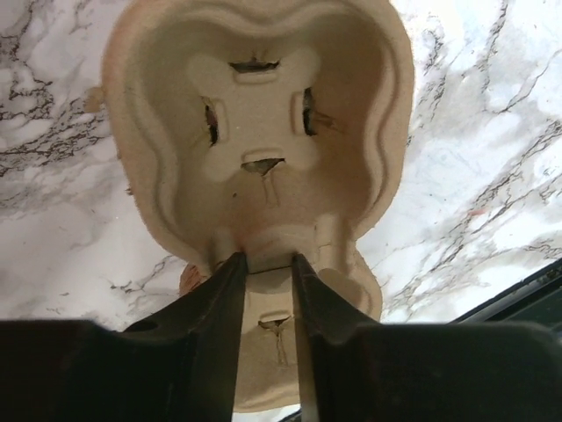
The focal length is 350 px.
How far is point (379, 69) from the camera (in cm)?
11.3
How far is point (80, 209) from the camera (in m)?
0.204
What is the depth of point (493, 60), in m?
0.184
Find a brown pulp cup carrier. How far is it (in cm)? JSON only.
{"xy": [260, 112], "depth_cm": 14.8}
